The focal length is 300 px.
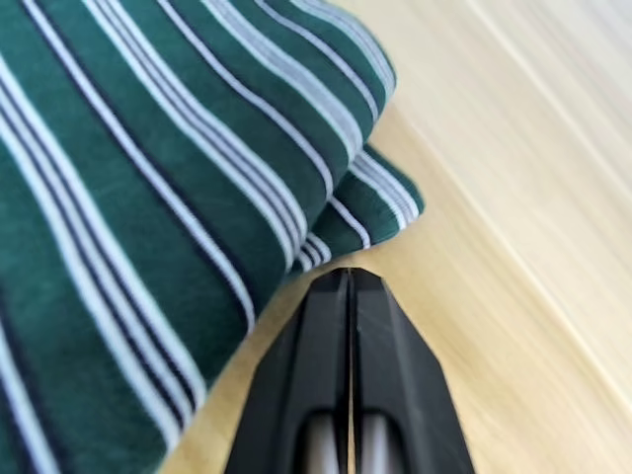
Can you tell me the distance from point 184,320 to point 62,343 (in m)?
0.029

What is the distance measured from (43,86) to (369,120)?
0.352 feet

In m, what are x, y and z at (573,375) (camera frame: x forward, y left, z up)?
(0.115, -0.098, -0.047)

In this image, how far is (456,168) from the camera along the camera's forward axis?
0.128m

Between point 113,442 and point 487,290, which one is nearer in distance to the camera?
point 113,442

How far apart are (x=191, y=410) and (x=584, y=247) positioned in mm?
170

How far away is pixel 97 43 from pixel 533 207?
180mm

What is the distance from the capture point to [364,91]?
0.105 m

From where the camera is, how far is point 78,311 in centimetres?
7.6

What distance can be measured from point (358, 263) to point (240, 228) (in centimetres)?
4.2

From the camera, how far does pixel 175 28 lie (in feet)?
0.333

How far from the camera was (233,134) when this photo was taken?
0.301ft

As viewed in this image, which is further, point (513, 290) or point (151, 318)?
point (513, 290)

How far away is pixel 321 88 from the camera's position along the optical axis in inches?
4.00

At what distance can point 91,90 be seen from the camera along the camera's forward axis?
3.72 inches

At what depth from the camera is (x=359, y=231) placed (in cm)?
10.4

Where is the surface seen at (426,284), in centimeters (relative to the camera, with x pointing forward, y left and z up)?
(10.7, -3.8, -1.1)

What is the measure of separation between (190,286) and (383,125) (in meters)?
0.092

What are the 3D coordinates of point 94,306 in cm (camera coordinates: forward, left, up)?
(7.6, 5.8, -1.3)

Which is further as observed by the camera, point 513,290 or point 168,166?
point 513,290

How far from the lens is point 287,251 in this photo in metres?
0.086
